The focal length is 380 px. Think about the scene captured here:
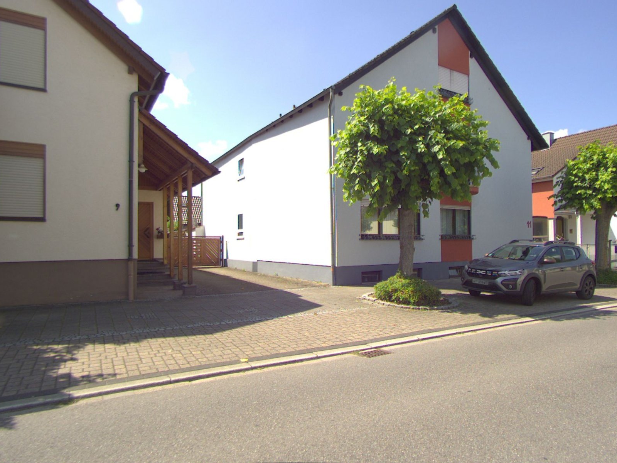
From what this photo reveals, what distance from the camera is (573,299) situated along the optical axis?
9927 millimetres

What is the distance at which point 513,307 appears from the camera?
8.65m

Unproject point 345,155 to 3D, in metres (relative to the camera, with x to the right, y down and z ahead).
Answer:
(0.91, -1.79, 9.40)

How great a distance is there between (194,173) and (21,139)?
170 inches

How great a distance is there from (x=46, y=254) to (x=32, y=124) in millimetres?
2769

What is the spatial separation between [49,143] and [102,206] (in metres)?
1.70

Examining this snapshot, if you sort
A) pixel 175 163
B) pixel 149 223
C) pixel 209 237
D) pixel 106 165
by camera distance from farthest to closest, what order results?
pixel 209 237
pixel 149 223
pixel 175 163
pixel 106 165

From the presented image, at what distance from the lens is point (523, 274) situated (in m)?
9.54

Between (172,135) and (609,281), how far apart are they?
1561 cm

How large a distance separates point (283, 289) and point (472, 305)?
4747mm

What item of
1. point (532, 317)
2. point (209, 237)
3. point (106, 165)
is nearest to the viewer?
point (532, 317)

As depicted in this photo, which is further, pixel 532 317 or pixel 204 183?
pixel 204 183

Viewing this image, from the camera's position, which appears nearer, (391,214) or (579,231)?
(391,214)

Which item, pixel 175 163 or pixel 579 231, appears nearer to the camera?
pixel 175 163

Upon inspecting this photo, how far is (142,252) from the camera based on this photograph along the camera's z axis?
45.6 ft

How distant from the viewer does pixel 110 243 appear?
898 cm

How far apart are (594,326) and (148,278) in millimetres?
11164

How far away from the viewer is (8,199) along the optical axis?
802 cm

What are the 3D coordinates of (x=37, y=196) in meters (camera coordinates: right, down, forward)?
(-6.05, -0.74, 8.29)

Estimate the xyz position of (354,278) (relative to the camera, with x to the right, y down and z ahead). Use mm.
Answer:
(1533, 1519, 12778)

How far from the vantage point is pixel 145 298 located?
8847 millimetres

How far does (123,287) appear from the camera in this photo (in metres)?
9.13

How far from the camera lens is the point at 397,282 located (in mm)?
9258
